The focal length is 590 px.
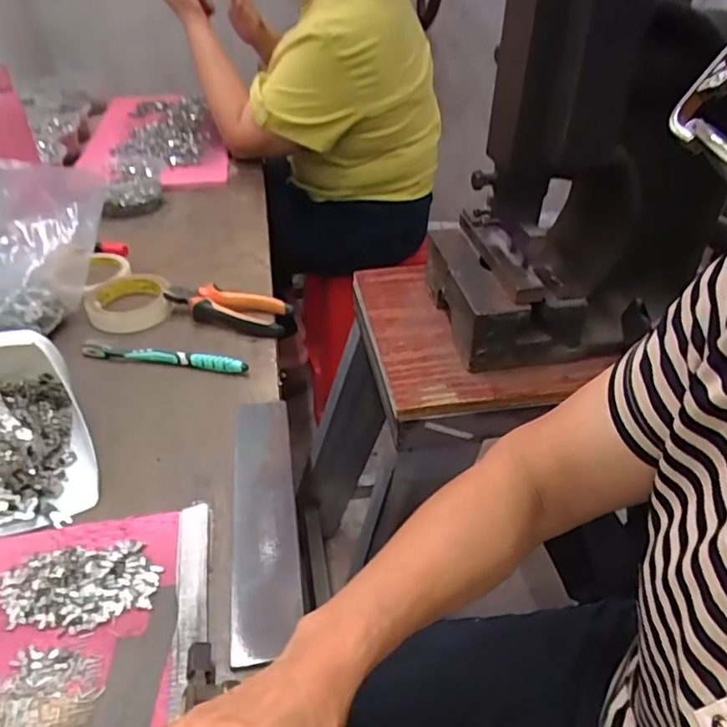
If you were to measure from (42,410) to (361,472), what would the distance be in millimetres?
691

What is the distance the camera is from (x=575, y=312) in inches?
25.56

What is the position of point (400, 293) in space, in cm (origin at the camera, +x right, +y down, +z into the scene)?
(5.1, -9.5, 81.0)

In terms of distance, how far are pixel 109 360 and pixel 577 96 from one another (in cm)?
52.9

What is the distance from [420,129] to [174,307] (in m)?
0.695

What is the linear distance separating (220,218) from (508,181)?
52.6 centimetres

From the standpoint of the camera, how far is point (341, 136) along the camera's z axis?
1.116 meters

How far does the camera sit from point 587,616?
557mm

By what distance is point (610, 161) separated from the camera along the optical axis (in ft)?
1.891

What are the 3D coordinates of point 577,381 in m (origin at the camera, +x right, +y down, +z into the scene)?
(0.239, 0.020, 0.659)

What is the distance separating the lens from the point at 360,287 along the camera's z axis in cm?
83.1

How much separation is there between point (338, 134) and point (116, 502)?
0.841m

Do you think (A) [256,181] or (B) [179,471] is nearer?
(B) [179,471]

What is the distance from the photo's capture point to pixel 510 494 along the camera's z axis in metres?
0.402

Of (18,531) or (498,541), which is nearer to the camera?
(498,541)

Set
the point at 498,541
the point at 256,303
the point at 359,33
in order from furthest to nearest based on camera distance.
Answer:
the point at 359,33, the point at 256,303, the point at 498,541

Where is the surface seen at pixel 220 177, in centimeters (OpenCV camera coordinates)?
(-25.4, -33.0, 104.9)

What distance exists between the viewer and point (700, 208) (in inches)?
25.82

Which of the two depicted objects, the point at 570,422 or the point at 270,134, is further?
the point at 270,134

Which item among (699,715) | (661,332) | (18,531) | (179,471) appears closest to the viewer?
(699,715)

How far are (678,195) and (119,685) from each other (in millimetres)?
676

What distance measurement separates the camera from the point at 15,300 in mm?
631

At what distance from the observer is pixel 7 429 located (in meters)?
0.499
